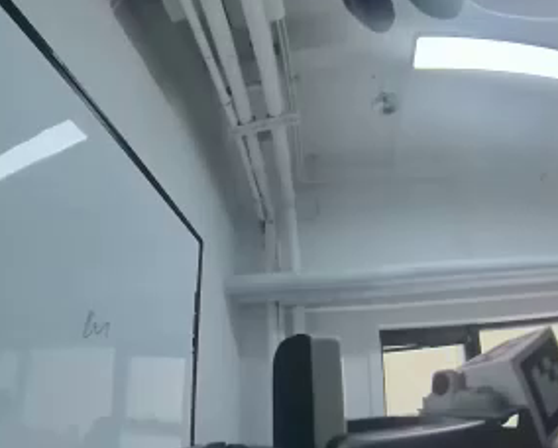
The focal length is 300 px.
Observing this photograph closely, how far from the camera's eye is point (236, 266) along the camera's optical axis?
2.40 meters

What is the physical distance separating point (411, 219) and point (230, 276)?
1.65 m

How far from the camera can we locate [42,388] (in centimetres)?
24.9

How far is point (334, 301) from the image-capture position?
229.9cm

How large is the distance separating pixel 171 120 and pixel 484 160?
294.8cm

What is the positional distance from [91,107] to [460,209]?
300.4cm

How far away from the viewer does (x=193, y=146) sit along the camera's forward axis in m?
1.82

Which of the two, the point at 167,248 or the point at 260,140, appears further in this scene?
the point at 260,140

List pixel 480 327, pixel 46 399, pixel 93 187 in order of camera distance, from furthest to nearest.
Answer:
pixel 480 327
pixel 93 187
pixel 46 399

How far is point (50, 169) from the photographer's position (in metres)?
0.34

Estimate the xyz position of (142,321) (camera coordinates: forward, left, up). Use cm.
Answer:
(50.0, 25.8, -17.8)

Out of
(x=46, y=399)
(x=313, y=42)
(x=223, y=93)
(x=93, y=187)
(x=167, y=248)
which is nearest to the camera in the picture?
(x=46, y=399)

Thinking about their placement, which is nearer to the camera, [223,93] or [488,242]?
[223,93]

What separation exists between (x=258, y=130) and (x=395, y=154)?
63.98 inches

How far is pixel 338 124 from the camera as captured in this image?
2603 mm

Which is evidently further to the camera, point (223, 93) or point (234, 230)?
point (234, 230)

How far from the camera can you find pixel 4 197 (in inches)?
10.15

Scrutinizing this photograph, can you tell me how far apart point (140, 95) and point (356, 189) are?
2033 millimetres

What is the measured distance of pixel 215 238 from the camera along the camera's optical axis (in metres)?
1.99

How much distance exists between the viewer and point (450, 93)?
7.562ft

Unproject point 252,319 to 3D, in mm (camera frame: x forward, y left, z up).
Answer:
(2239, 198, -744)

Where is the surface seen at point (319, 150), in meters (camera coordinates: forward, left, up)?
(2.830, -0.374, 0.684)

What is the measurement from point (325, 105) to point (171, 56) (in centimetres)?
124.9
